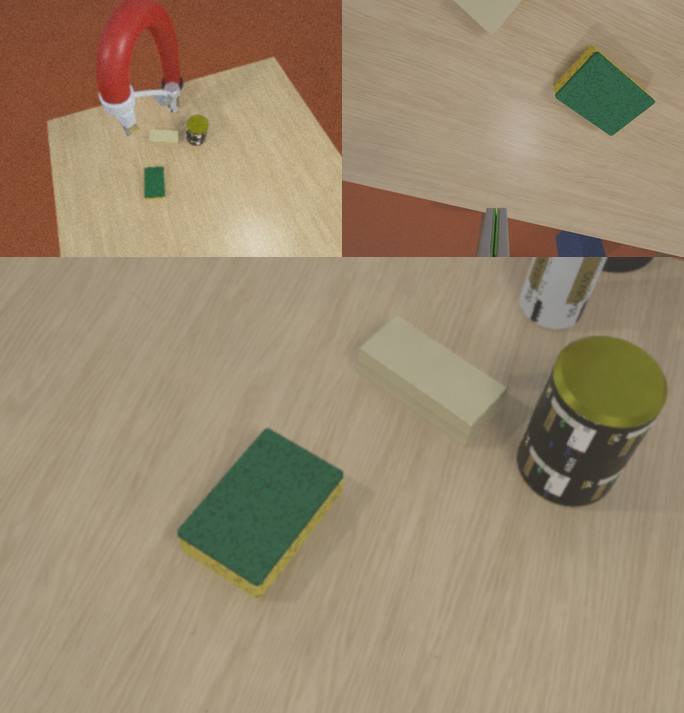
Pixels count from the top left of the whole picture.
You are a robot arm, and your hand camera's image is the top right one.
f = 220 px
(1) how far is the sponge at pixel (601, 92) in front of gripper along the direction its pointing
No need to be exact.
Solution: About 6 inches
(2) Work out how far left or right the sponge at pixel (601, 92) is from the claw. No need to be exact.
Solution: 4 inches right
